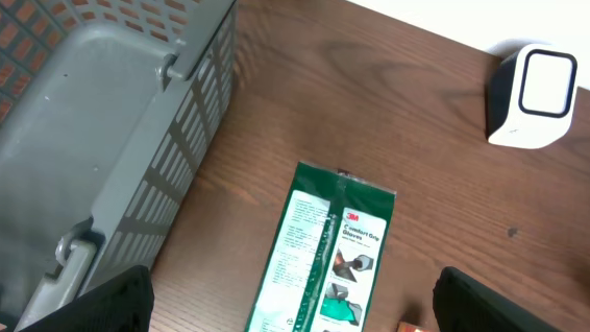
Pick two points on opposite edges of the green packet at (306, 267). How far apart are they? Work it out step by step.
Real size: about 13.6 cm
Endpoints: (269, 255), (373, 289)
Size in pixels = sqrt((373 - 269)^2 + (289 - 255)^2) = 109 px
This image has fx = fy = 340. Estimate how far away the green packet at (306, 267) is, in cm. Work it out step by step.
Distance from the camera = focal length * real size / size in pixels = 340 * 13.6 / 109 = 42.4 cm
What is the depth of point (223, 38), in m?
0.278
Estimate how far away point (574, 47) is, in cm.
47.2
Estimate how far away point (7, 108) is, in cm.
39.8
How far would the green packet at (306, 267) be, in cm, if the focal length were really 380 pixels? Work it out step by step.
Distance from the camera = focal length * real size / size in pixels = 380 * 13.6 / 109 = 47.4 cm
